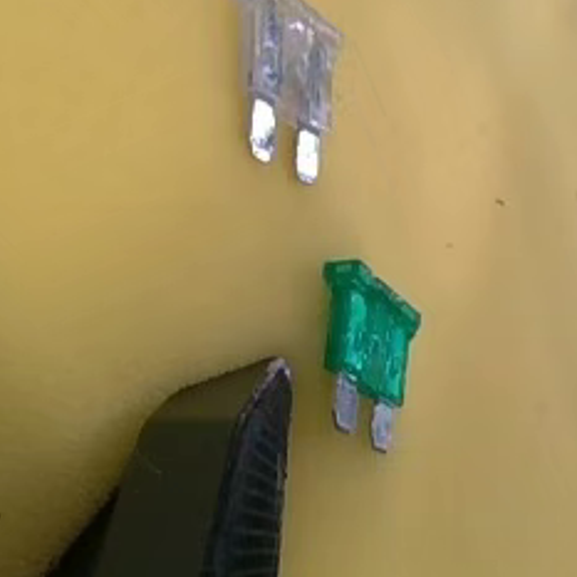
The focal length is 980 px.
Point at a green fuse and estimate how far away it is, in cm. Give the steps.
Position in the image: (375, 325)
Endpoints: (370, 270), (375, 445)
Apparent span = sqrt((375 - 370)^2 + (445 - 270)^2) = 175 px
Physical span ≈ 2.2 cm
Distance from the camera = focal length * physical span / apparent span = 980 * 2.2 / 175 = 12.3 cm
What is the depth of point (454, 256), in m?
0.165
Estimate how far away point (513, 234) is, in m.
0.200
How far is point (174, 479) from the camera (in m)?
0.072
